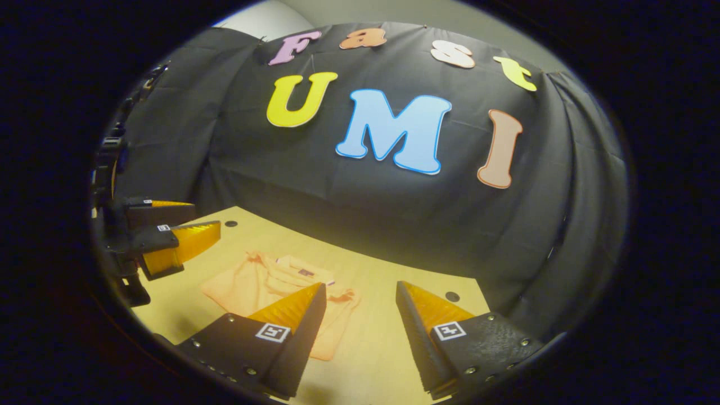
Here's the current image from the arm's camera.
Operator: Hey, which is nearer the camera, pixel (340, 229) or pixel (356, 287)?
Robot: pixel (356, 287)
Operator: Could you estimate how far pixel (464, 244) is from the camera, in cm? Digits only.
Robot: 55.0
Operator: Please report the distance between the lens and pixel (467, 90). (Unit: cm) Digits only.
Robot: 43.9
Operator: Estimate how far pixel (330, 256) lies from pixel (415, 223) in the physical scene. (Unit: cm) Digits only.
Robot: 30.7
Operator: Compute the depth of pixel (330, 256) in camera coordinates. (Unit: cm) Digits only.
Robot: 56.9
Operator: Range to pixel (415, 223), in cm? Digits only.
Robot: 57.4
